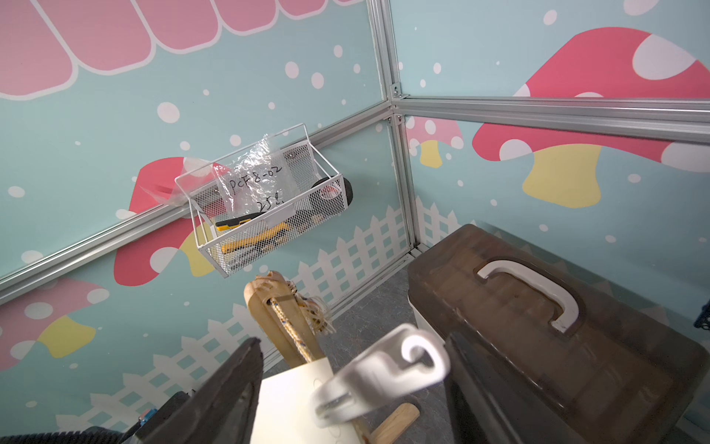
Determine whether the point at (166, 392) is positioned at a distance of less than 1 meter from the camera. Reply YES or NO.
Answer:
YES
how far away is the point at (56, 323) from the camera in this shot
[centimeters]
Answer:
43.3 centimeters
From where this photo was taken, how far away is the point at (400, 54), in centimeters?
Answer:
55.0 centimeters
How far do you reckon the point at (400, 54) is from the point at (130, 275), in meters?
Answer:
0.689 meters
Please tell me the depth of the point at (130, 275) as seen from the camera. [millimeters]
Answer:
465 millimeters
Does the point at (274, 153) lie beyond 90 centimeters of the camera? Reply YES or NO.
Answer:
NO
